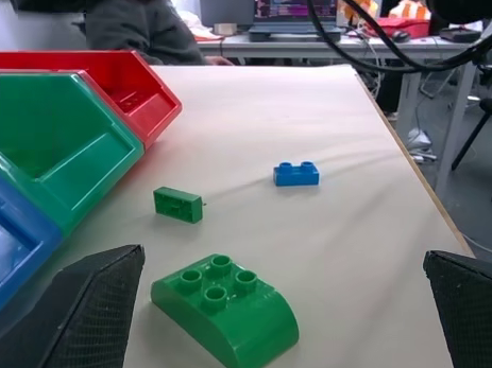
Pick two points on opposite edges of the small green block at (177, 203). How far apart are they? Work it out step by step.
Physical size ≈ 1.8 cm
Edges: (174, 217), (181, 191)
Size in the image = √((181 − 174)² + (217 − 191)²) = 27 px
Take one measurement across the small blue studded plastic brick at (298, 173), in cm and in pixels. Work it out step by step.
Physical size ≈ 3.2 cm
Edges: (273, 174), (318, 173)
Size in the image = √((318 − 273)² + (174 − 173)²) = 45 px
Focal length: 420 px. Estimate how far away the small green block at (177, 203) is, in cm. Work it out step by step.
Depth = focal length × physical size ÷ size in the image = 420 × 1.8 ÷ 27 = 28.0 cm
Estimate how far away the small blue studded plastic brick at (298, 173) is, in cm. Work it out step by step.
Depth = focal length × physical size ÷ size in the image = 420 × 3.2 ÷ 45 = 29.9 cm
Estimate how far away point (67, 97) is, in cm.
27.4
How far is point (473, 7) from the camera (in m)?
0.281
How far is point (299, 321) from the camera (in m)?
0.185
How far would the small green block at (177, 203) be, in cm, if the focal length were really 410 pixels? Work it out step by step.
Depth = focal length × physical size ÷ size in the image = 410 × 1.8 ÷ 27 = 27.3 cm
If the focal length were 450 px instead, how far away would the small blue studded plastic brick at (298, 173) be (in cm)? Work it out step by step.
Depth = focal length × physical size ÷ size in the image = 450 × 3.2 ÷ 45 = 32.0 cm
